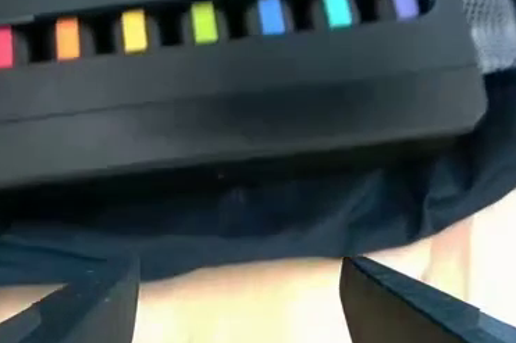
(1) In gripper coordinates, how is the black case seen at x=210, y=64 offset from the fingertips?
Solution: 0.7 centimeters left; 4.7 centimeters up; 5.4 centimeters forward.
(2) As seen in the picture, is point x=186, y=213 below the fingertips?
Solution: No.
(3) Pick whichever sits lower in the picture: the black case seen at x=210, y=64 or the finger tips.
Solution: The finger tips.
